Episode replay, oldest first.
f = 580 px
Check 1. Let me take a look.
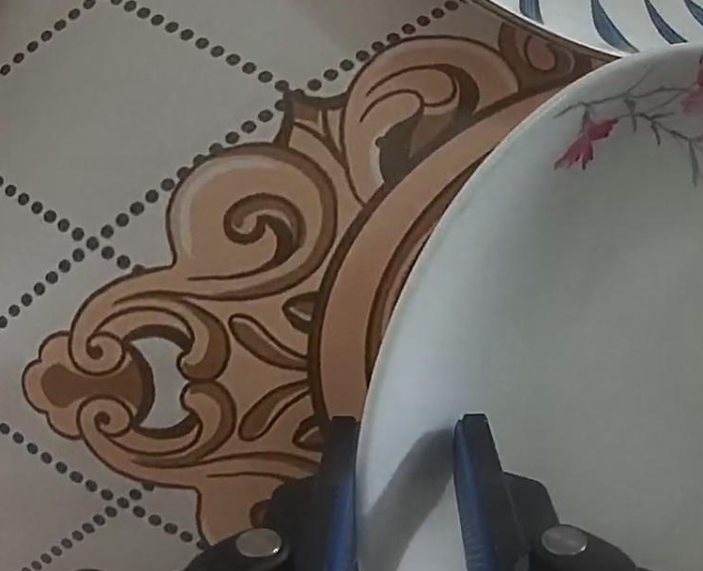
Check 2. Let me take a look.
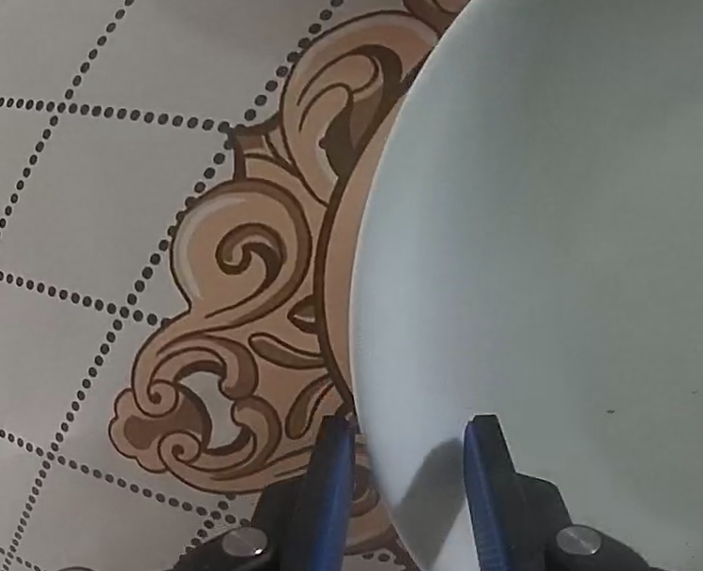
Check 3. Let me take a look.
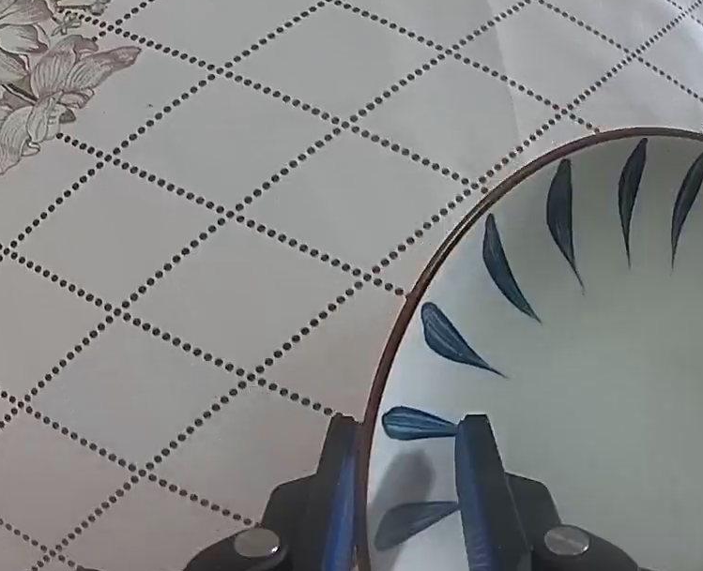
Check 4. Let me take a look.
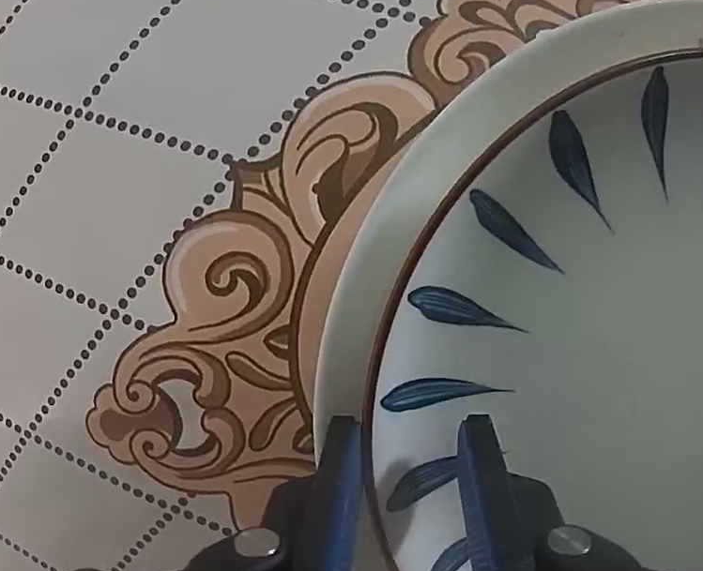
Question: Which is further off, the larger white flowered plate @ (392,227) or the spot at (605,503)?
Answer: That would be the spot at (605,503).

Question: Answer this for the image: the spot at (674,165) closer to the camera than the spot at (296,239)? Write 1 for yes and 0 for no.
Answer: 1

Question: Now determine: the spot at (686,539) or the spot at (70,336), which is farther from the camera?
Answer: The spot at (70,336), I'd say.

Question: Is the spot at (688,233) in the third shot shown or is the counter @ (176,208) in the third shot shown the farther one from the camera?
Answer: The counter @ (176,208) in the third shot shown is more distant.

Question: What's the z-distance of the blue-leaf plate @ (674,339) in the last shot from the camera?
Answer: 13.3 centimeters from the camera.

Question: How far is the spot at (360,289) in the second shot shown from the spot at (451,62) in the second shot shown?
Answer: Best guess: 4.7 centimeters.

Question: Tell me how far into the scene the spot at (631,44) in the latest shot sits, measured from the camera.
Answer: Estimated at 10.4 centimeters.

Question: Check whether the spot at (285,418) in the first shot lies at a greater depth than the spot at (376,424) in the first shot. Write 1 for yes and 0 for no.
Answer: 1

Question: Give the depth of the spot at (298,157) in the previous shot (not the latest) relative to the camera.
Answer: Estimated at 24.5 centimeters.

